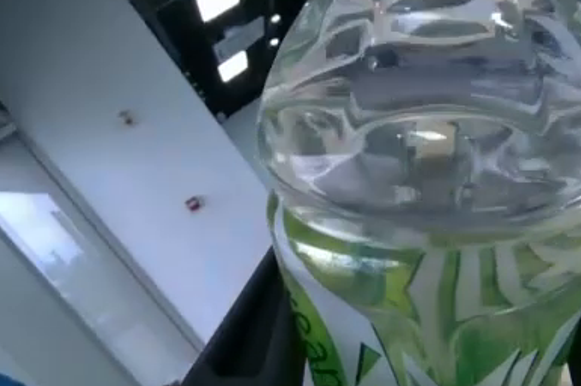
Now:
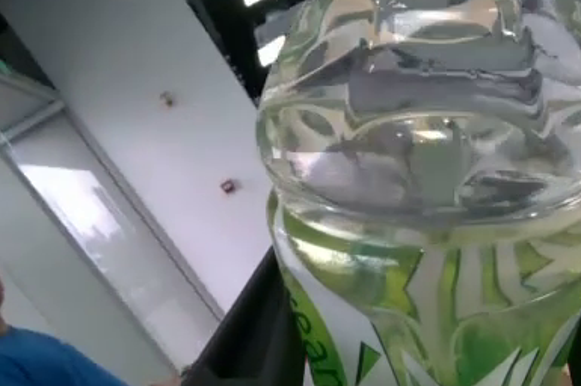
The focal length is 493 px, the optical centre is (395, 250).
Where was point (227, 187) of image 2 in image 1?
[192, 205]
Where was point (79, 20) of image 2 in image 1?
[29, 40]
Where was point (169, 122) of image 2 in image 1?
[128, 142]
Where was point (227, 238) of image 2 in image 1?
[194, 257]
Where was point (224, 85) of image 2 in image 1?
[184, 102]
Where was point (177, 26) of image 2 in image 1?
[133, 44]
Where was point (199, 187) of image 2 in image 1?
[163, 206]
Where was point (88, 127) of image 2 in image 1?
[43, 149]
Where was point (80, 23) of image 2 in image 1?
[31, 43]
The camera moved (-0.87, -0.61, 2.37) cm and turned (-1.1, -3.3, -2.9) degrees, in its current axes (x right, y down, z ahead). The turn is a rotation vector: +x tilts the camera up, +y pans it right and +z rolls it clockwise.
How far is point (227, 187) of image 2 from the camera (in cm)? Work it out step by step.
In image 1: (192, 205)
Lens distortion: small
Corrected for the turn = (192, 205) rotated by (1.1, 3.3, 2.9) degrees = (227, 187)
Parallax in x = 227 - 227 = 0 px, too small to triangulate
Estimated depth ≈ 353.1 cm
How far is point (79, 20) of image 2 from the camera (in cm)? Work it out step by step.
In image 1: (29, 40)
Lens distortion: small
Corrected for the turn = (29, 40) rotated by (1.1, 3.3, 2.9) degrees = (79, 20)
Parallax in x = 79 - 79 = 0 px, too small to triangulate
Estimated depth ≈ 328.5 cm
